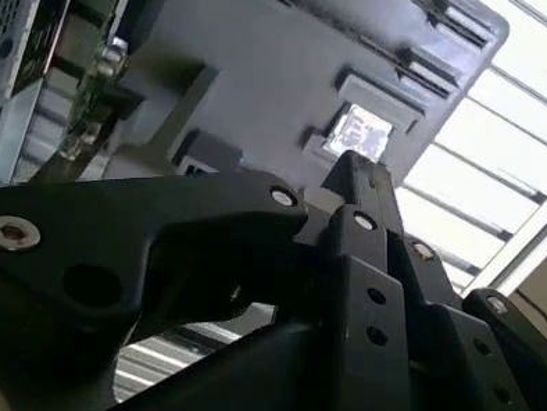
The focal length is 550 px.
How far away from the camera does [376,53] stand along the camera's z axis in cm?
33.0

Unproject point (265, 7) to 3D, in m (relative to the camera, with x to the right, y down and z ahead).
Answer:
(-0.004, -0.117, 0.324)

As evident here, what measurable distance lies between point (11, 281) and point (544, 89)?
35.1 cm

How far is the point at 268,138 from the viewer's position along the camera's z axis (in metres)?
0.371

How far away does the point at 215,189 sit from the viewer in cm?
10.3

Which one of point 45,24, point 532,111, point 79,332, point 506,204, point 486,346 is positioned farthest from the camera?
point 506,204

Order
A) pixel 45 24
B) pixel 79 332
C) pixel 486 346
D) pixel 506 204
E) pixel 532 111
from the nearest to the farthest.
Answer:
pixel 79 332 < pixel 486 346 < pixel 45 24 < pixel 532 111 < pixel 506 204

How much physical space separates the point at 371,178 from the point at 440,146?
240 mm

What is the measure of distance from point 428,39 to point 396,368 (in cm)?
28.5

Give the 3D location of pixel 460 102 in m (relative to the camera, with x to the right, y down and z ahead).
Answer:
(0.121, -0.067, 0.343)

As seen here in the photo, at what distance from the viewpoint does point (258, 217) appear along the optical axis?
0.102 m

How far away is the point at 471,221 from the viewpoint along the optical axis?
1.307 feet

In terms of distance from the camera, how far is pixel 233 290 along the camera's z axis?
110 mm

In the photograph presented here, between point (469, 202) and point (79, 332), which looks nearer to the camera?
point (79, 332)

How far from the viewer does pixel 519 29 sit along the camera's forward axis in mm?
321

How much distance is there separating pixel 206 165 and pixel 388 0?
14.8 cm

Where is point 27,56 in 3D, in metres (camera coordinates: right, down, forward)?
(-0.135, -0.083, 0.320)

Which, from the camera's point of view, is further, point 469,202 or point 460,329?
point 469,202

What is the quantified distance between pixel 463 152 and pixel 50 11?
268mm

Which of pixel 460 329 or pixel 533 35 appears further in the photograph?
pixel 533 35

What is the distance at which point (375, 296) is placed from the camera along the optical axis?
0.093 metres

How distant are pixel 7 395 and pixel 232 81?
0.301 metres

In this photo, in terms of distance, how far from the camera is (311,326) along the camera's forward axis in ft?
0.292
